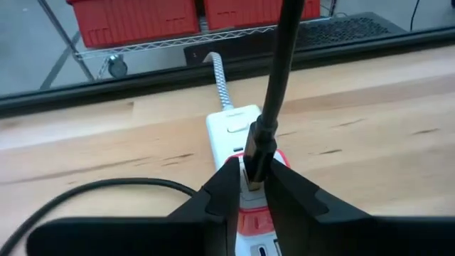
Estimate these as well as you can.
The white power strip located at (238,131) is the goal; which way does the black USB plug located at (257,152) move relative to the camera: farther or closer? -> farther
up or down in the image to move the gripper away from the black USB plug located at (257,152)? -> down
